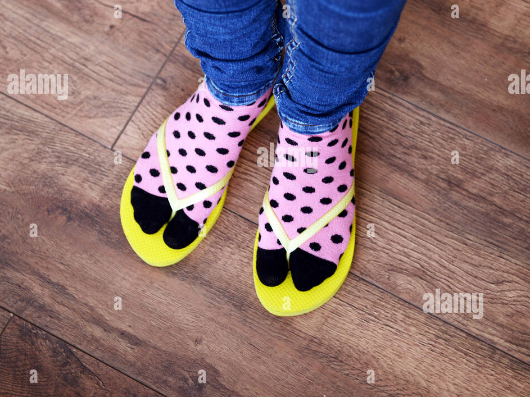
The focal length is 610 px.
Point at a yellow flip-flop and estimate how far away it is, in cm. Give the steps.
Position in the image: (286, 288)
Endpoints: (280, 314), (357, 107)
Size in the image = sqrt((357 - 280)**2 + (314 - 107)**2) = 221 px
Real size ~ 21.8 cm
Depth = focal length * real size / size in the image = 610 * 21.8 / 221 = 60.2 cm
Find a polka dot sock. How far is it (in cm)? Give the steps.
Position in the image: (306, 204)
Endpoints: (294, 285), (352, 112)
Size in the image = sqrt((352 - 294)**2 + (285 - 112)**2) = 182 px
Real size ~ 17.8 cm
Depth = focal length * real size / size in the image = 610 * 17.8 / 182 = 59.7 cm
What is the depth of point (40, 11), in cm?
67.3
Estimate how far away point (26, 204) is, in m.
0.633
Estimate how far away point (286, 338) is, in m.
0.607
